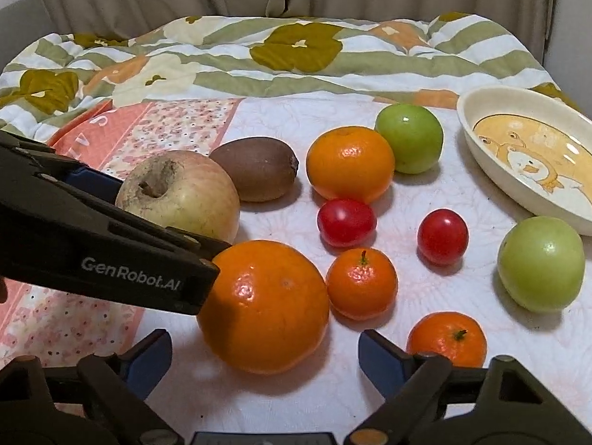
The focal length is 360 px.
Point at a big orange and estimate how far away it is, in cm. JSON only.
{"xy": [265, 305], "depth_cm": 14.3}
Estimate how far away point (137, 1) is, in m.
1.163
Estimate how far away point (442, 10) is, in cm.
98.6
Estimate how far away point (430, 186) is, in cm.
23.9
